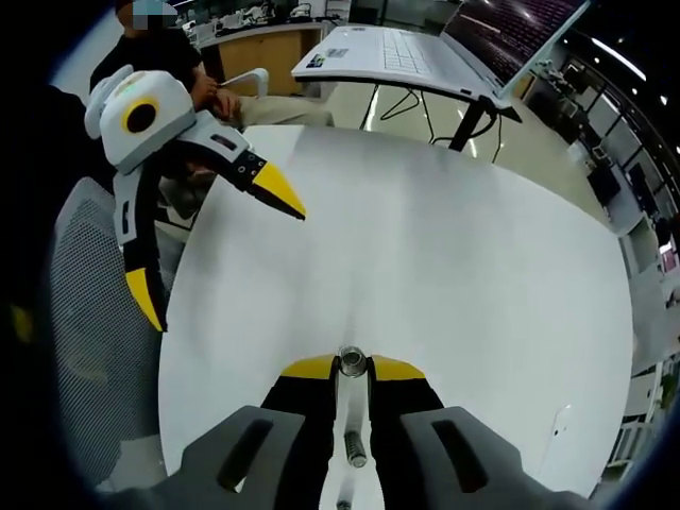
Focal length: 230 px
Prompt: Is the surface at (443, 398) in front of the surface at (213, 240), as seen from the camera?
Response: Yes

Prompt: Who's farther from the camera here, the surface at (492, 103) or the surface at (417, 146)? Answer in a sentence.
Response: I'd go with the surface at (417, 146).

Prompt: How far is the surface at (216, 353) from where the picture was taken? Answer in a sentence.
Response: I'd estimate 19.2 centimetres.

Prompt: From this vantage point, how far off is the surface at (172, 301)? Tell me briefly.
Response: Roughly 20.6 centimetres.

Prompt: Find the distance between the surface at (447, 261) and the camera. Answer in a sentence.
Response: It's 25.3 centimetres away.

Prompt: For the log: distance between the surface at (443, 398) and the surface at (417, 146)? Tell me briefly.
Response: Roughly 36.8 centimetres in a straight line.

